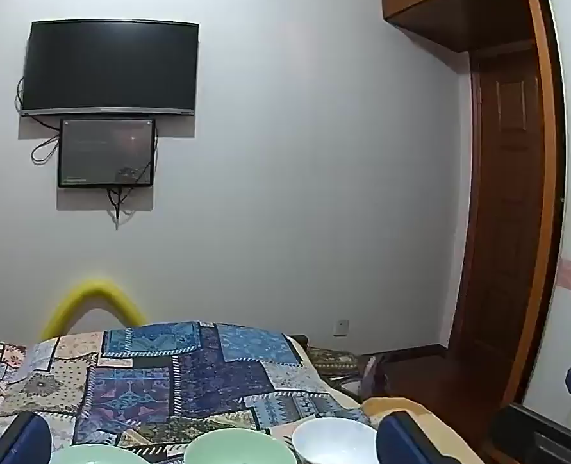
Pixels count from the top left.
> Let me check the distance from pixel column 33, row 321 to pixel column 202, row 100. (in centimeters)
119.5 centimeters.
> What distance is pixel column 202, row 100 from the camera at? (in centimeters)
161.3 centimeters.
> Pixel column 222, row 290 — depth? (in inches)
68.3 inches.
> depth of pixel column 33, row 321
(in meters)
1.377 meters.
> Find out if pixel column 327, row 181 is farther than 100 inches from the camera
No.
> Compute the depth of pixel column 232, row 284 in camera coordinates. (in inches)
69.0 inches.
